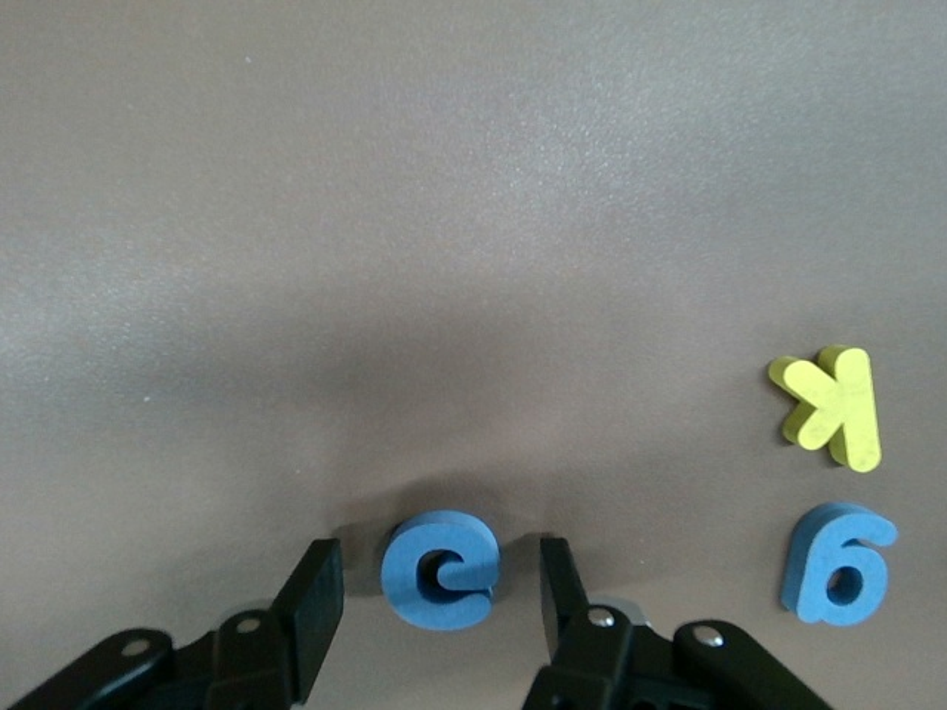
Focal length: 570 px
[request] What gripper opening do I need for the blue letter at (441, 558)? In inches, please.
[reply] Somewhere near 1.2 in.
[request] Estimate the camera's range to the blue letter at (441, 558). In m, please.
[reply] The depth is 0.156 m.
